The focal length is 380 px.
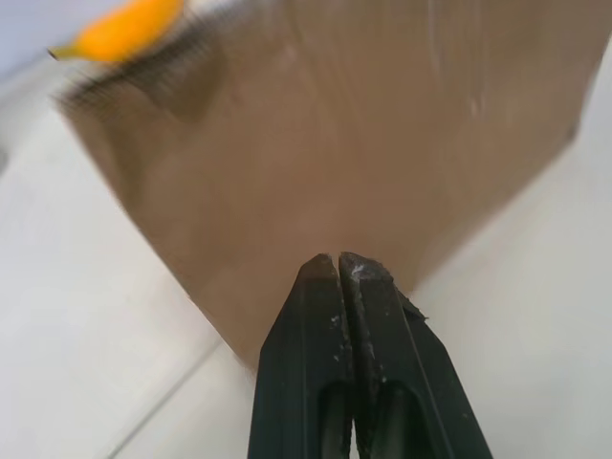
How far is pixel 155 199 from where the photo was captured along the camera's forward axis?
93mm

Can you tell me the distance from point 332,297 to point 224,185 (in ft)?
0.146

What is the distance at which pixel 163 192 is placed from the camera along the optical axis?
0.092 meters

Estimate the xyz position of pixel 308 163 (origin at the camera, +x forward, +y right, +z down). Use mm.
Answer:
(107, 1, -19)

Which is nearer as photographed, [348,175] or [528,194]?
[348,175]

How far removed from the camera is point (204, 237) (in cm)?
10.1

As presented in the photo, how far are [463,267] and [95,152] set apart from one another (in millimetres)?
153

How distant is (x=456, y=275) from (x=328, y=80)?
0.112 metres

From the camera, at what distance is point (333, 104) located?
10.5 centimetres

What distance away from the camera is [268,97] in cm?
9.5

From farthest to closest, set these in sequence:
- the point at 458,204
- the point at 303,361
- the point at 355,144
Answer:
1. the point at 458,204
2. the point at 355,144
3. the point at 303,361

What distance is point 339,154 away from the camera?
4.39 inches

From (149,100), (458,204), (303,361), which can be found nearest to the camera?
(303,361)

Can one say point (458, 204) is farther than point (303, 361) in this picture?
Yes

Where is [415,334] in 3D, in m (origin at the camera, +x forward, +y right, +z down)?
(0.066, 0.020, 0.018)

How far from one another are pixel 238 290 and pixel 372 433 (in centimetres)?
6.2

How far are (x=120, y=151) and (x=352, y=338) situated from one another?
65 mm

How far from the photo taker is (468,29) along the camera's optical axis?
0.118 m

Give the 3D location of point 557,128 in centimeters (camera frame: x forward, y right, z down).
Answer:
(17.1, 11.6, -4.7)

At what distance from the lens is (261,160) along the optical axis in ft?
0.329

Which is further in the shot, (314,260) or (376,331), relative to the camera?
(314,260)

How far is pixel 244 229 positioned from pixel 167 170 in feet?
0.085

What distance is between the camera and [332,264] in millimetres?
85
